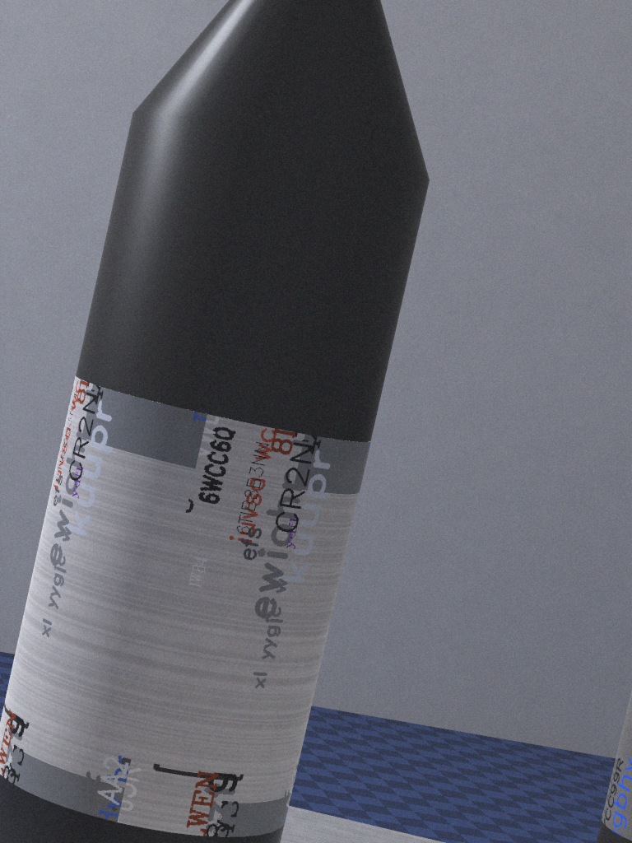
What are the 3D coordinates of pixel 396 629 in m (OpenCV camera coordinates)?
(0.120, 0.312, 3.205)

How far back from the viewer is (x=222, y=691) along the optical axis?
58.9 cm

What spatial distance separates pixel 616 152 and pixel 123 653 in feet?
8.88

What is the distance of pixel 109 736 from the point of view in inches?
23.10

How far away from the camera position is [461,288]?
317.1cm

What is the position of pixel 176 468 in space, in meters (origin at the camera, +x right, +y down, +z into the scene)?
(-0.038, 0.013, 0.582)

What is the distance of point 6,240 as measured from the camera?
300.9cm

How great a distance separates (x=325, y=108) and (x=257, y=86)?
0.77 inches

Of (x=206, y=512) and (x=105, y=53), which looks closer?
(x=206, y=512)

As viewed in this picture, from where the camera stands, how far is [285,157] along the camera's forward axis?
0.58m

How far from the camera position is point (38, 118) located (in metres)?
3.00

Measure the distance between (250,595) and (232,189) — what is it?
11.1cm

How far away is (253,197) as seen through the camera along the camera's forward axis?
57.7cm

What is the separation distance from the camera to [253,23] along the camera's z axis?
1.950 feet

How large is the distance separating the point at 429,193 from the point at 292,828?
2413 mm

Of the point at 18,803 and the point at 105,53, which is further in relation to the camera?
the point at 105,53

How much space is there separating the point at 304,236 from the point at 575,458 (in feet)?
8.84

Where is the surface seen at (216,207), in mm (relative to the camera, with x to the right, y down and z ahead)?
(-27, -58, 579)

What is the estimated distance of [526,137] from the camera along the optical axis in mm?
3169

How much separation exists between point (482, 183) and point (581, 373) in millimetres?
327
